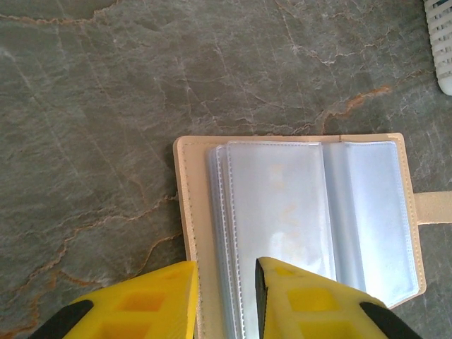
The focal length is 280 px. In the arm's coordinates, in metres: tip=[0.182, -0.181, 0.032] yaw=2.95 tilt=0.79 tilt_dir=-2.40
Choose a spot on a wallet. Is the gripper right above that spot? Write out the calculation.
Wallet: at (296, 205)
Spot straight below the gripper: (207, 266)
Offset right in the image ≈ 0.043 m
Offset up in the image ≈ 0.024 m
Image right, in the arm's axes = (cos(yaw), sin(yaw)) = (cos(2.95), sin(2.95)) = (-0.982, 0.190)
Image up, in the arm's axes = (-sin(yaw), cos(yaw)) = (-0.190, -0.982)
Move = offset right * image right + offset up * image up = 0.043 * (-0.982, 0.190) + 0.024 * (-0.190, -0.982) = (-0.047, -0.015) m
Goal = tip + move = (0.182, -0.181) + (-0.047, -0.015) = (0.135, -0.196) m
Distance to move = sqrt((-0.047)^2 + (-0.015)^2) = 0.049 m
Lined up (within 0.02 m)? 0.049 >= 0.02, so no
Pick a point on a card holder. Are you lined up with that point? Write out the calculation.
Card holder: at (282, 212)
Spot straight below the gripper: (207, 266)
Offset right in the image ≈ 0.035 m
Offset up in the image ≈ 0.021 m
Image right, in the arm's axes = (cos(yaw), sin(yaw)) = (cos(2.95), sin(2.95)) = (-0.982, 0.190)
Image up, in the arm's axes = (-sin(yaw), cos(yaw)) = (-0.190, -0.982)
Move = offset right * image right + offset up * image up = 0.035 * (-0.982, 0.190) + 0.021 * (-0.190, -0.982) = (-0.038, -0.014) m
Goal = tip + move = (0.182, -0.181) + (-0.038, -0.014) = (0.144, -0.195) m
Distance to move = sqrt((-0.038)^2 + (-0.014)^2) = 0.040 m
Lined up (within 0.02 m)? 0.040 >= 0.02, so no
